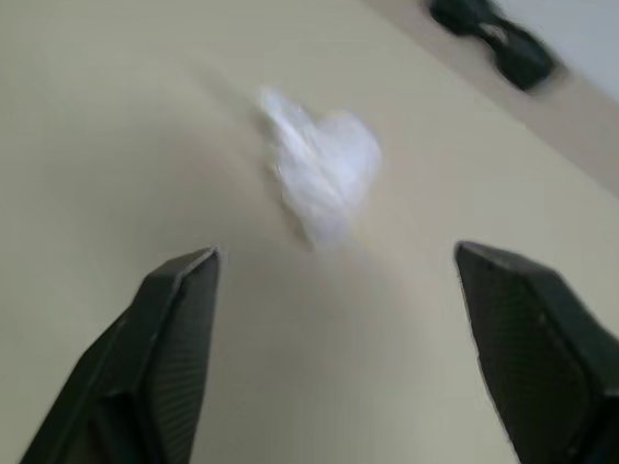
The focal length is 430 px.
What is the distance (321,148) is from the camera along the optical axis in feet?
0.654

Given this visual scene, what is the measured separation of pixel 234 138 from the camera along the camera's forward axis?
0.205 meters

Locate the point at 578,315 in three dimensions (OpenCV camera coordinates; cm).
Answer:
(4.1, 1.3, 6.7)

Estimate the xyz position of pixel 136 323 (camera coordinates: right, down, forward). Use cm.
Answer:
(-2.6, 1.4, 6.5)

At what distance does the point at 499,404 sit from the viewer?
79mm

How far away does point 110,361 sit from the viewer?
61 mm

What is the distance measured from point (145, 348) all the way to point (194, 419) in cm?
2.2

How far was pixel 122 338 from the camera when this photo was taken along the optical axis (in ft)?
0.207

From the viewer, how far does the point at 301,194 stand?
19.0cm

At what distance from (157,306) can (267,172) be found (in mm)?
139

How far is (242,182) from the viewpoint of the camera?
19.1cm

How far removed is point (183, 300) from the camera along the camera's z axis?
0.241ft

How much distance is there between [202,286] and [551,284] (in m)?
0.063

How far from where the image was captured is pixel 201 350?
0.081 metres

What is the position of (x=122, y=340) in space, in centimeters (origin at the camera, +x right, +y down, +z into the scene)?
(-2.8, 1.6, 6.3)

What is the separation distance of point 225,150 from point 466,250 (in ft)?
0.430
